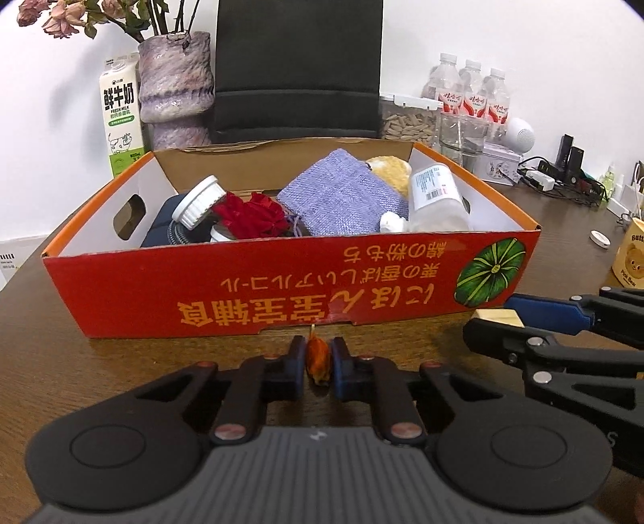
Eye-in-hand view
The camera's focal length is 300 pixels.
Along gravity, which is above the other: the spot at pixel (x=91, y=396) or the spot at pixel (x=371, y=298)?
The spot at pixel (x=371, y=298).
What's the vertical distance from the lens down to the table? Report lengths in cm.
14.4cm.
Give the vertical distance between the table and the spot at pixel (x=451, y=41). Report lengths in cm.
26.0cm.
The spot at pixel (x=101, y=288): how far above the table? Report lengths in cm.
4.8cm.
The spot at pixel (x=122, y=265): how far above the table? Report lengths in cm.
6.3cm.
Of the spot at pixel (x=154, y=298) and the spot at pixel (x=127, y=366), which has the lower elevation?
The spot at pixel (x=127, y=366).
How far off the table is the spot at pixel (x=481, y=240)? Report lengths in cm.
6.5cm.
